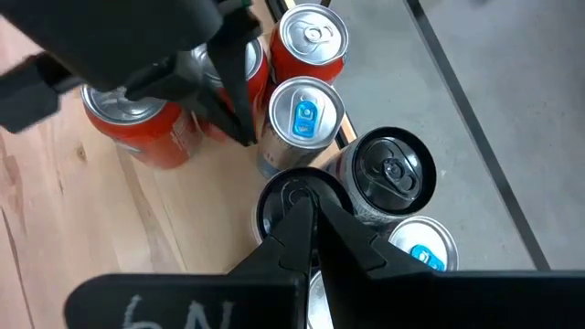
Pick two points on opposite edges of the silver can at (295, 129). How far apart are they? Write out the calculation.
Real size: about 4.5 cm
Edge pixels: (266, 119), (331, 141)
Size in the image = sqrt((331 - 266)^2 + (141 - 119)^2) = 69 px
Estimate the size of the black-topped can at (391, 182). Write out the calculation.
Real size: about 5.2 cm
Edge pixels: (361, 138), (412, 212)
Size in the image = sqrt((412 - 361)^2 + (212 - 138)^2) = 90 px
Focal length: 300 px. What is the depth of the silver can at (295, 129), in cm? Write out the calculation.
Distance = focal length * real size / size in the image = 300 * 4.5 / 69 = 19.6 cm
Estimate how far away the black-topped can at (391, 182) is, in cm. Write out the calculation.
Distance = focal length * real size / size in the image = 300 * 5.2 / 90 = 17.3 cm
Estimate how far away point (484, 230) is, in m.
1.329
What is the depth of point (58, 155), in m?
0.324
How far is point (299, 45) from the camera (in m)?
0.221
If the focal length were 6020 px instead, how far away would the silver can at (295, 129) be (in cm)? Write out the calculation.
Distance = focal length * real size / size in the image = 6020 * 4.5 / 69 = 392.6 cm
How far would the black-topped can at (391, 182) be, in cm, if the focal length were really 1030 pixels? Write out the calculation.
Distance = focal length * real size / size in the image = 1030 * 5.2 / 90 = 59.5 cm
